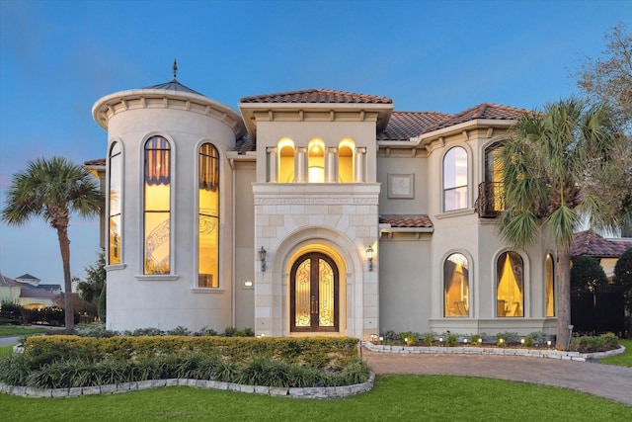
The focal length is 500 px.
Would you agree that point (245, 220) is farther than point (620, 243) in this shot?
No

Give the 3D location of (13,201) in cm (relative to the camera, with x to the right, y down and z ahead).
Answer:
(-1014, -33, 1672)

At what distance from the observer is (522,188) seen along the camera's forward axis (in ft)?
44.8

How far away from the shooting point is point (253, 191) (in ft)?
51.4

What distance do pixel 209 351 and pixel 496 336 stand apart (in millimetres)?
8974

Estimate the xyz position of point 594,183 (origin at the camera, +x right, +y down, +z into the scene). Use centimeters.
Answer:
(735, -73, 1315)

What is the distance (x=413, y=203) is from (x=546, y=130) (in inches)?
200

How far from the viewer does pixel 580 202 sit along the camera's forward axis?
1384cm

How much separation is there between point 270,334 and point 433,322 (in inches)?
208

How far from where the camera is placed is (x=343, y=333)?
1617 centimetres

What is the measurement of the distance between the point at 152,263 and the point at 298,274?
473cm

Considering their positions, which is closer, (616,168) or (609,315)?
(616,168)

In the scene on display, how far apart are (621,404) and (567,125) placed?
7490 millimetres

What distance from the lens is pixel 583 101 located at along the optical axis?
43.9 feet

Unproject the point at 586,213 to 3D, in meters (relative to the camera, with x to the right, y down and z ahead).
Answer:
(7.15, 0.08, 13.22)

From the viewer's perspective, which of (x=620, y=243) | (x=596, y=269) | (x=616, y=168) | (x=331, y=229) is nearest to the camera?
(x=616, y=168)

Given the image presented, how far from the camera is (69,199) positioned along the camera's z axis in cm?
1681

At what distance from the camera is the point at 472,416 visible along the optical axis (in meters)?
7.55

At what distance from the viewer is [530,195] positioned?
13789 mm

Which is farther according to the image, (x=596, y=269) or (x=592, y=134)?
(x=596, y=269)

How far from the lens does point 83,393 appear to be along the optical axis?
8875 millimetres

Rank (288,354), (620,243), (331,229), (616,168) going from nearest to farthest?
(288,354) → (616,168) → (331,229) → (620,243)

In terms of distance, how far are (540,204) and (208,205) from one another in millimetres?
10274
